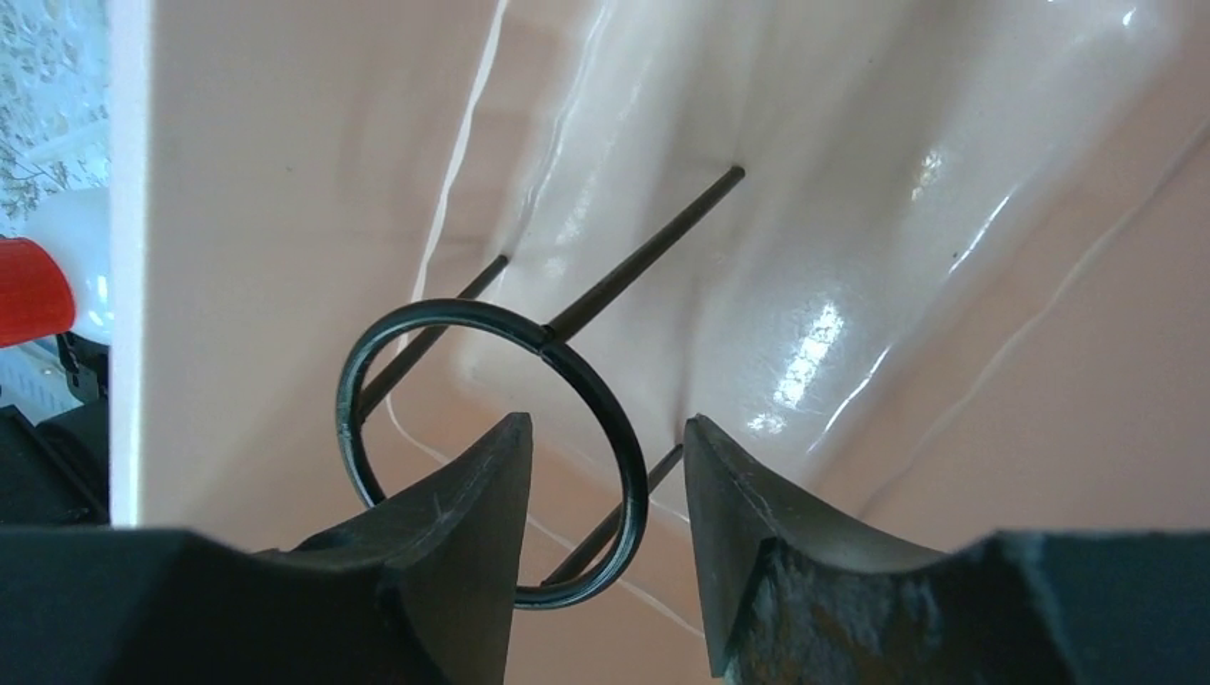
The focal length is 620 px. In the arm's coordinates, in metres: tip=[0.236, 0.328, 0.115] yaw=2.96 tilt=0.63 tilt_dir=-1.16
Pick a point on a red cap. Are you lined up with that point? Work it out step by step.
Red cap: at (36, 293)
Spot straight below the gripper: (715, 303)
Gap right in the picture ≈ -0.197 m
Gap up in the picture ≈ 0.019 m
Picture right, in the arm's axes = (cos(yaw), sin(yaw)) = (cos(2.96), sin(2.96)) = (-0.984, 0.181)
Picture up, in the arm's axes = (-sin(yaw), cos(yaw)) = (-0.181, -0.984)
Move = gap right × picture right + gap up × picture up = -0.197 × (-0.984, 0.181) + 0.019 × (-0.181, -0.984) = (0.190, -0.054) m
New position = tip + move = (0.236, 0.328) + (0.190, -0.054) = (0.426, 0.274) m
Distance to move = √(0.190² + (-0.054)²) = 0.198 m
Lined up (within 0.02 m)? 0.198 ≥ 0.02, so no
